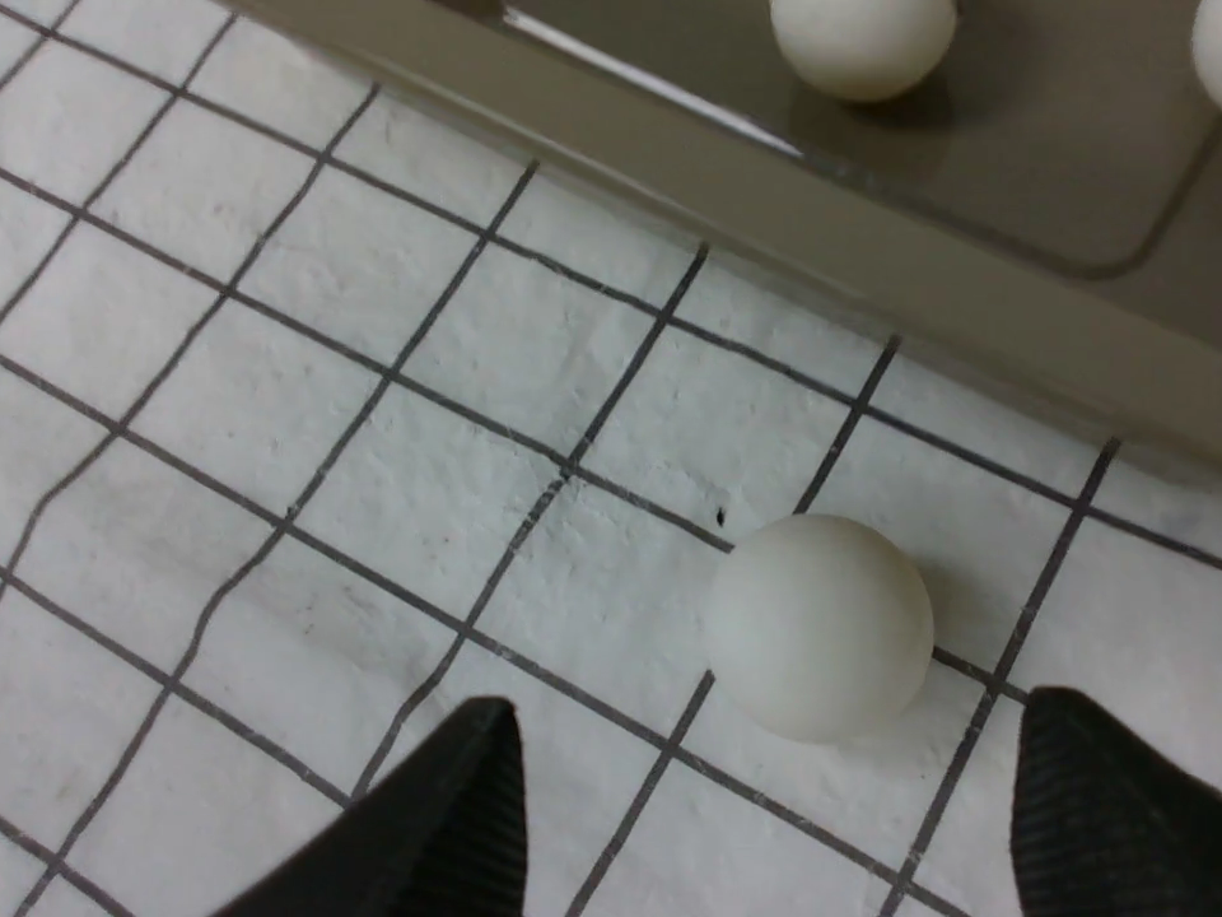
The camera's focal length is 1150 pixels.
1. distance camera the ball at pixel column 819, row 622
approximately 187 millimeters
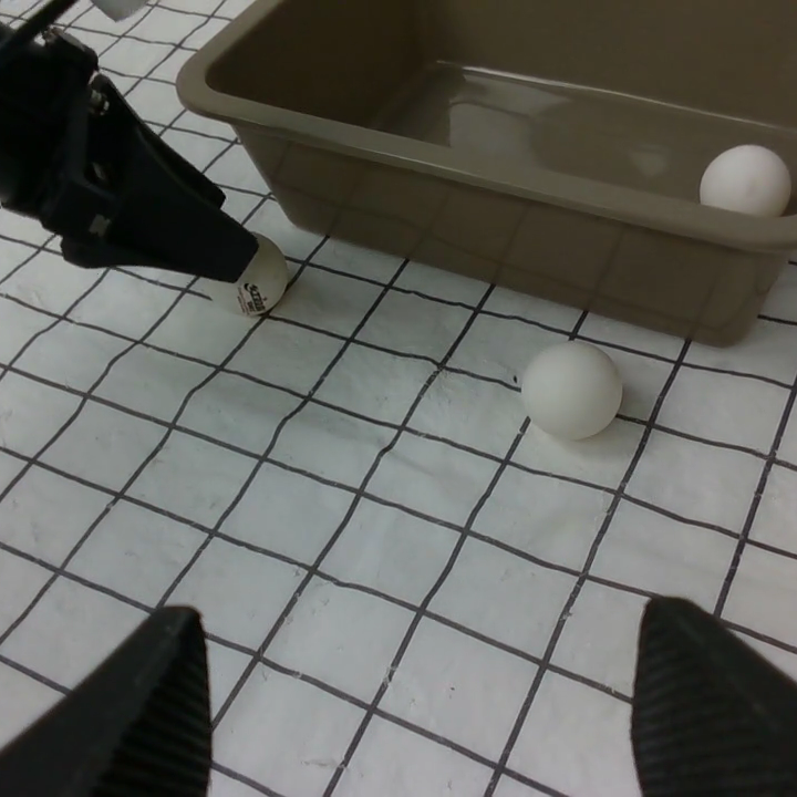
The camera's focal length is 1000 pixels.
2. distance camera the ball at pixel column 572, row 389
approximately 393 millimeters
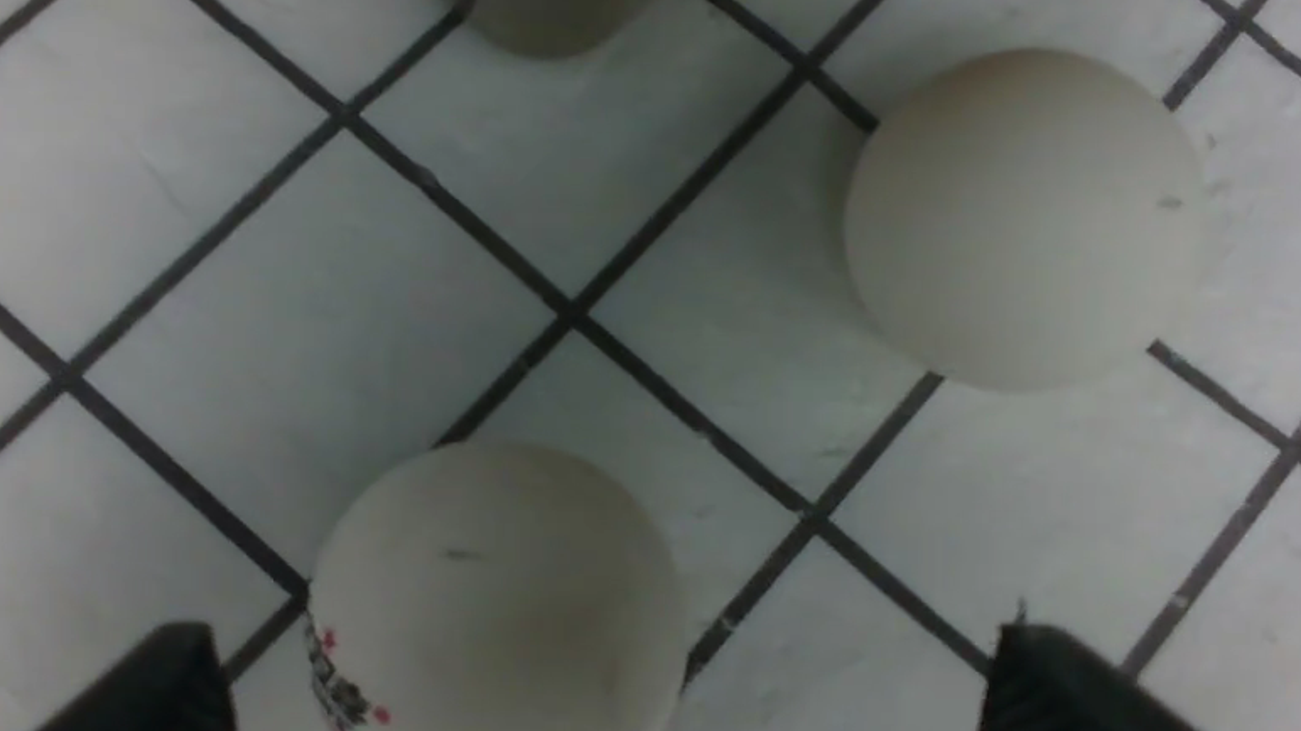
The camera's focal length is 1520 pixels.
3. distance camera the ball at pixel column 1023, row 188
approximately 168 millimeters
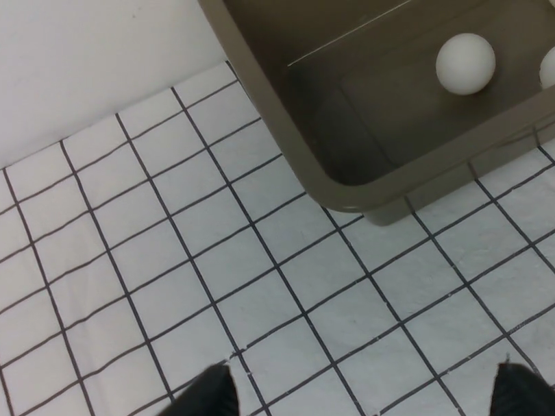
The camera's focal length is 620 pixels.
4. distance camera the ball at pixel column 466, row 57
approximately 409 millimeters
